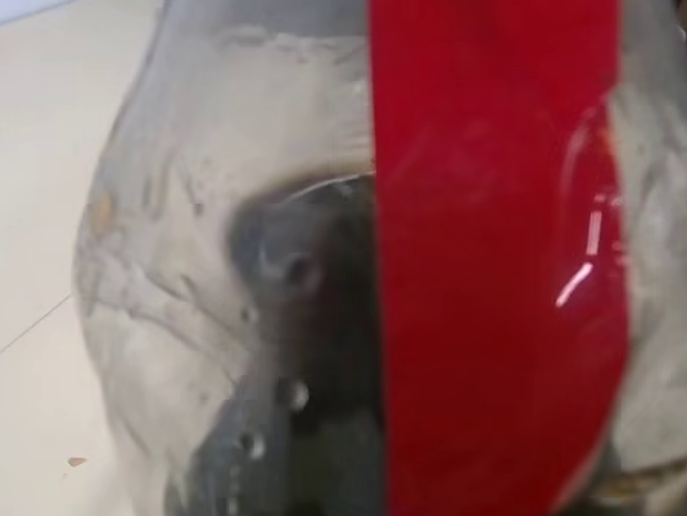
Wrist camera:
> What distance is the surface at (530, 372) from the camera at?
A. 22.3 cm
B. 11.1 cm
B
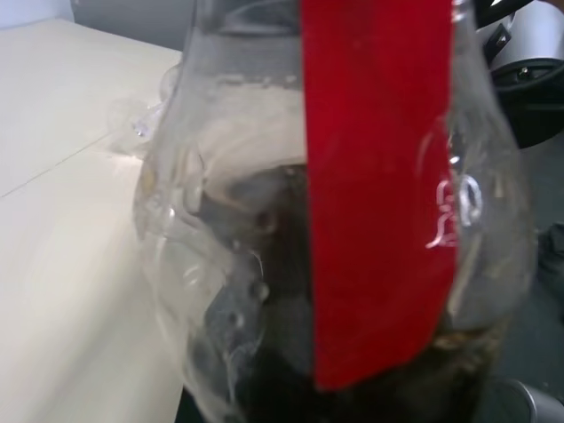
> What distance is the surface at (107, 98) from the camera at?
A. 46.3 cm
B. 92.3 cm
A
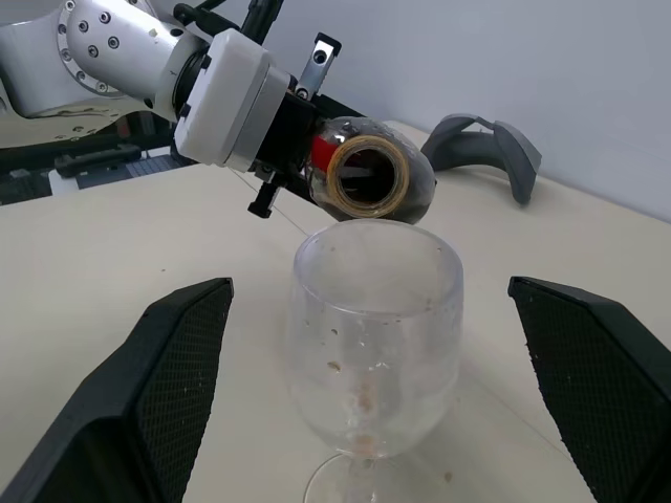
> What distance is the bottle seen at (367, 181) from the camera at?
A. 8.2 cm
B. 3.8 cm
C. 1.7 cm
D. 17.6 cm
D
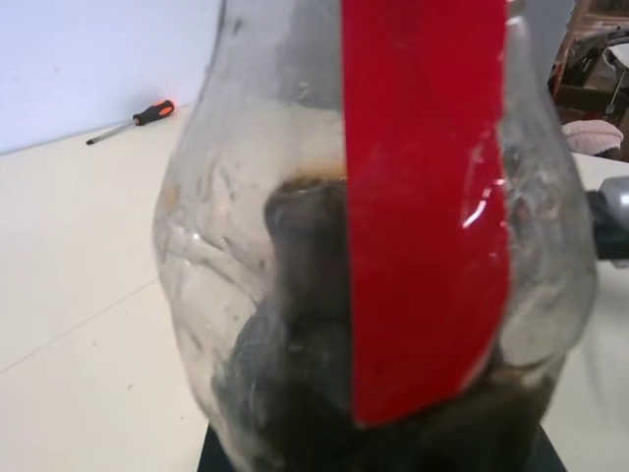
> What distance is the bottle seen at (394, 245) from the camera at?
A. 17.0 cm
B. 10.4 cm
B
